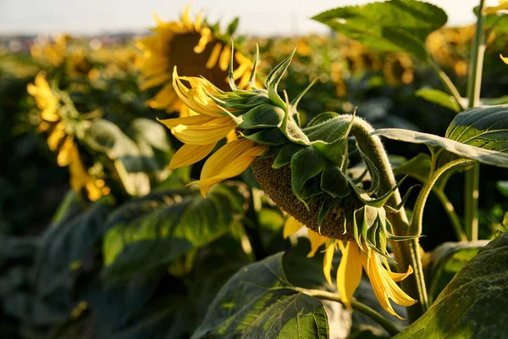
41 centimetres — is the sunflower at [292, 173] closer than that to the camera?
No.
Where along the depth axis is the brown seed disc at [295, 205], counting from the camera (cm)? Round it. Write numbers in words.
Sixty-eight centimetres.
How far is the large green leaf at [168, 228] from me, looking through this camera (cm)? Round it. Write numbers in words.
One hundred sixteen centimetres.
